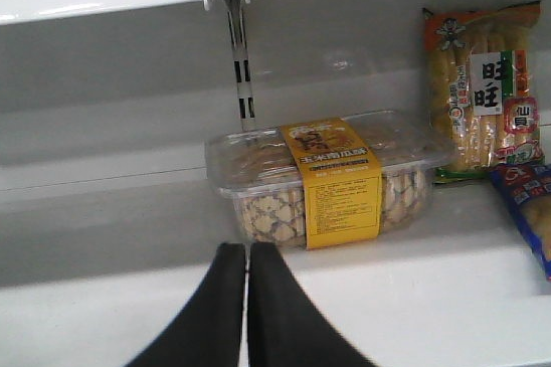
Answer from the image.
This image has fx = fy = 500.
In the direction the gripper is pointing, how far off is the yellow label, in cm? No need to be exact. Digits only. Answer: 31
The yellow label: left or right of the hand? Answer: right
